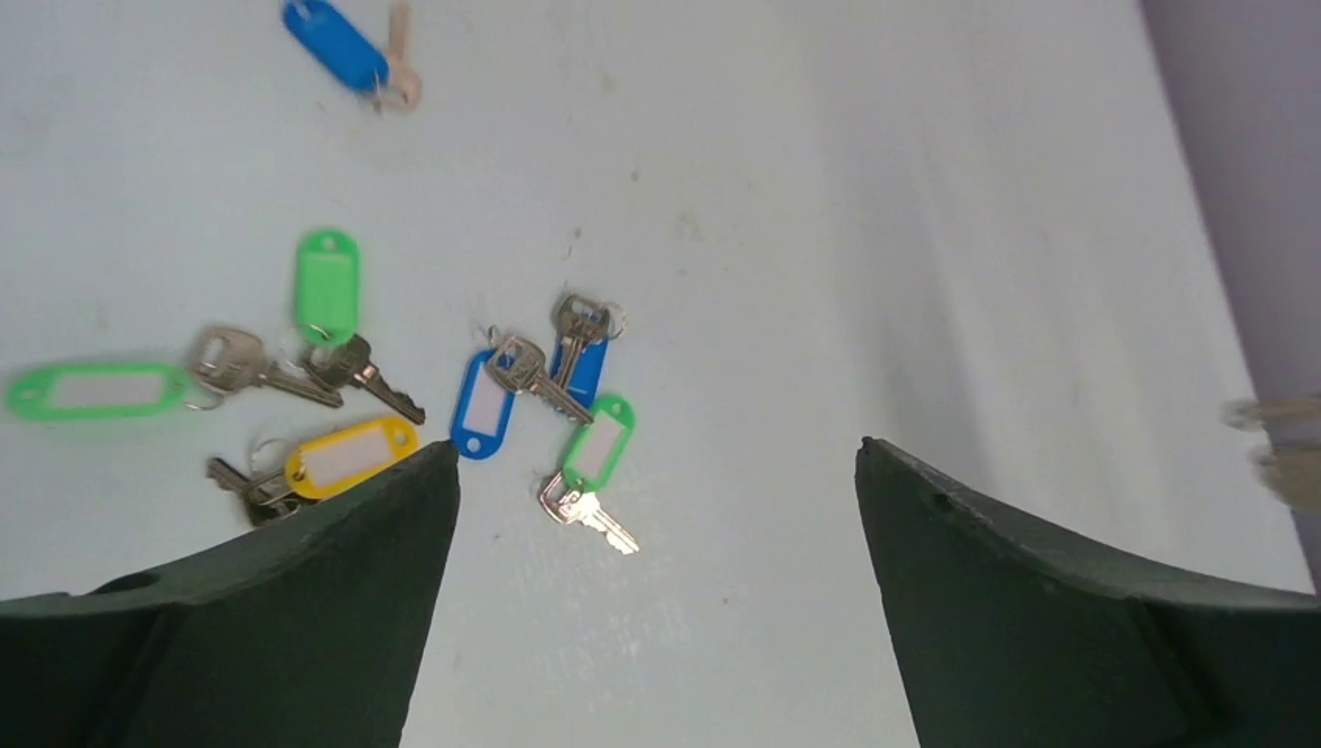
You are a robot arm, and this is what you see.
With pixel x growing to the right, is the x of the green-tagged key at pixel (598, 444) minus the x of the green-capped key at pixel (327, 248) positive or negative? positive
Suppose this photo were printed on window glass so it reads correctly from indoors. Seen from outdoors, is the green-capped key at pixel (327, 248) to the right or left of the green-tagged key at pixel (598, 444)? right
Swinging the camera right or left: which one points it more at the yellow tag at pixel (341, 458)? left
